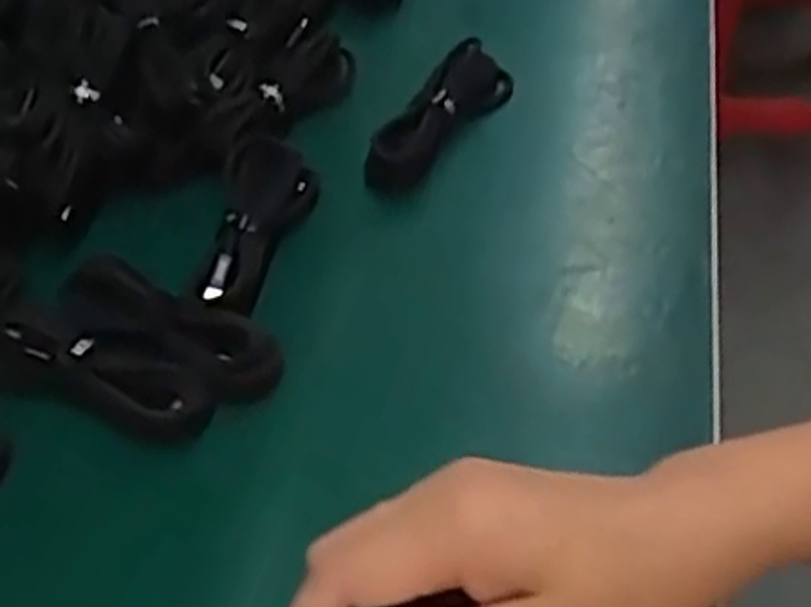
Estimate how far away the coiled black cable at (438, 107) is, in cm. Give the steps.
Edges: (364, 182), (496, 61)
Physical span ≈ 9.4 cm
Span in the image = √((496 − 364)² + (182 − 61)²) = 179 px
Focal length ≈ 1040 px
Depth = focal length × physical span ÷ span in the image = 1040 × 9.4 ÷ 179 = 54.6 cm
